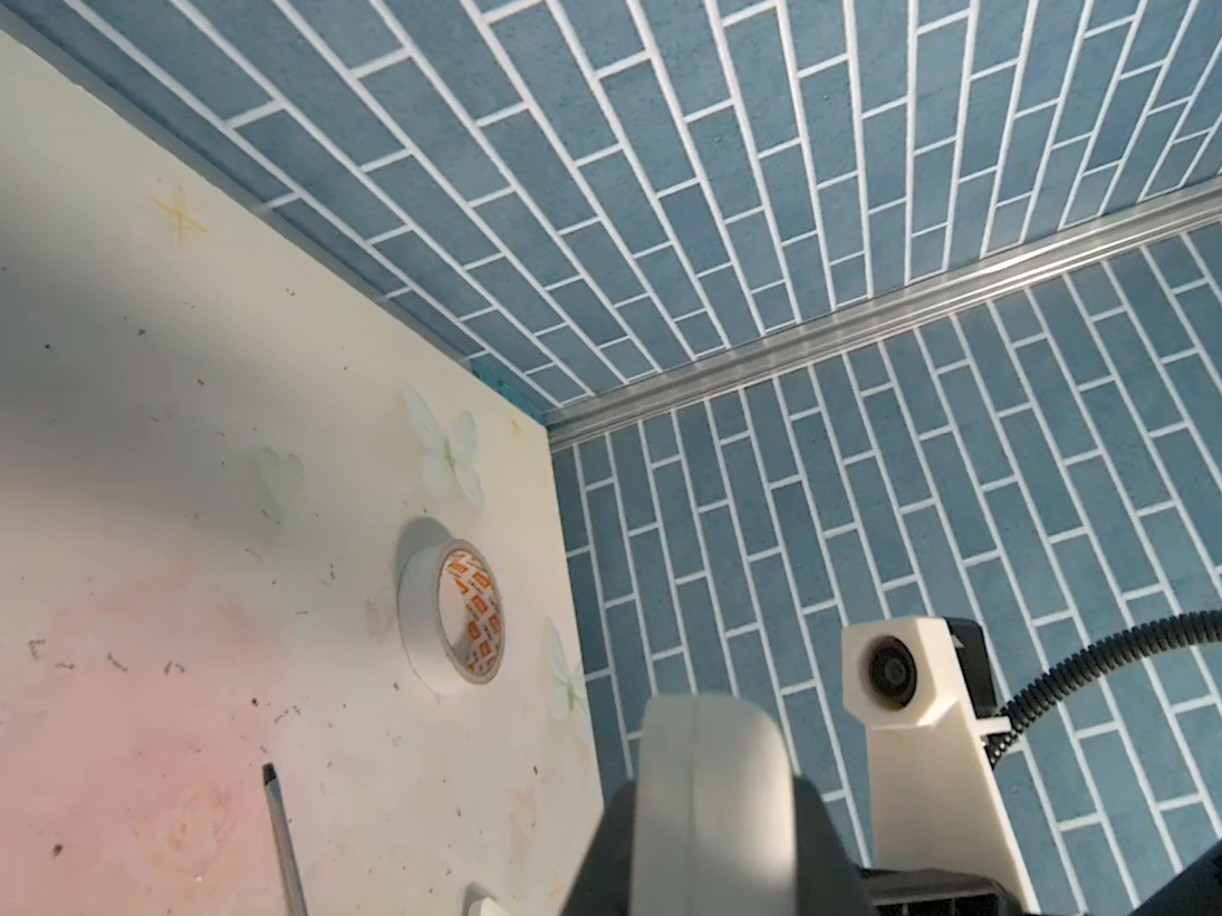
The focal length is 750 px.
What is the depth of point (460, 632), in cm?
53.0
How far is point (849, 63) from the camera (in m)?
0.506
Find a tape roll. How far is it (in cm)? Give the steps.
Pixel: (472, 615)
Edges: (430, 547), (471, 685)
Size in pixels = sqrt((471 - 430)^2 + (685 - 547)^2) = 144 px
True size ≈ 10.1 cm
Distance = focal length * true size / size in pixels = 750 * 10.1 / 144 = 52.6 cm
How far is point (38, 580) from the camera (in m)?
0.273
